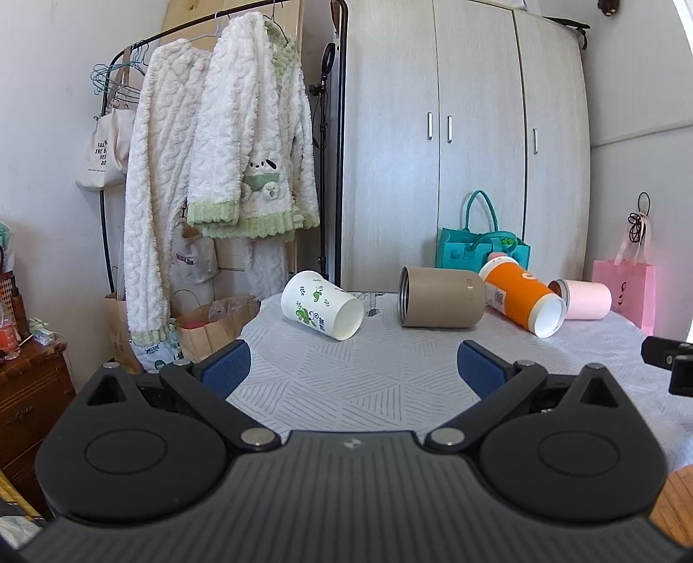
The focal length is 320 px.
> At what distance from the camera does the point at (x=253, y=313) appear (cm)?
111.0 cm
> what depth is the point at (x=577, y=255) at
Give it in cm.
113.1 cm
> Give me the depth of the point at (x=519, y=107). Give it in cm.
100.6 cm
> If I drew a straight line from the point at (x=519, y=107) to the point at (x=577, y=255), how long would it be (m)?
0.658 m
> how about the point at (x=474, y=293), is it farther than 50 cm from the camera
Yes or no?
no
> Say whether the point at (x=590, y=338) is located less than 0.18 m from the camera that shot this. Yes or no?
no
